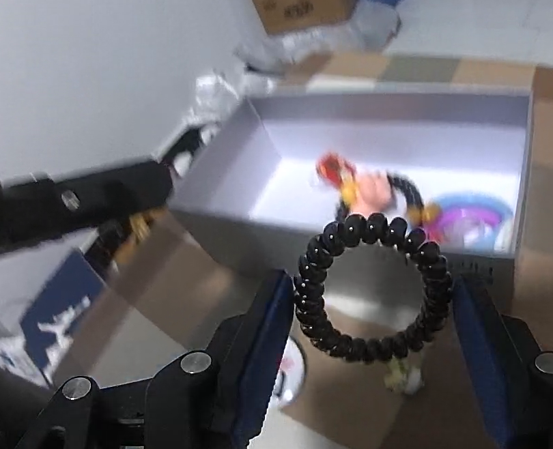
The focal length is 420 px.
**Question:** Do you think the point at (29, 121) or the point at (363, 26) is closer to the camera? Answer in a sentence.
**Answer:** Comparing how far the point at (29, 121) and the point at (363, 26) are from the camera, the nearer is the point at (29, 121).

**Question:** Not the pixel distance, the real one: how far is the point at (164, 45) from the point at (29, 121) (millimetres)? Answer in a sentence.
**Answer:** The actual distance between the point at (164, 45) and the point at (29, 121) is close to 409mm.

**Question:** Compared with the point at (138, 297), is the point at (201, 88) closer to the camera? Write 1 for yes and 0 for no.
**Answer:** 0

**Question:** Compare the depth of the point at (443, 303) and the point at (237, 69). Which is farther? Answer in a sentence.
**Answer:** Between the point at (443, 303) and the point at (237, 69), the one lying at greater depth is the point at (237, 69).

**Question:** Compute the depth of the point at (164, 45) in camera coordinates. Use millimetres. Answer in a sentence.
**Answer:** The camera is separated from the point at (164, 45) by 1021mm.

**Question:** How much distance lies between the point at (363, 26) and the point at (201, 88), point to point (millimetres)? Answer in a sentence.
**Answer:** The Euclidean distance from the point at (363, 26) to the point at (201, 88) measures 475mm.

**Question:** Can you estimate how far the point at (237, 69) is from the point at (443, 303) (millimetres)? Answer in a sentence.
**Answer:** A string stretched from the point at (443, 303) to the point at (237, 69) would measure 1206mm.

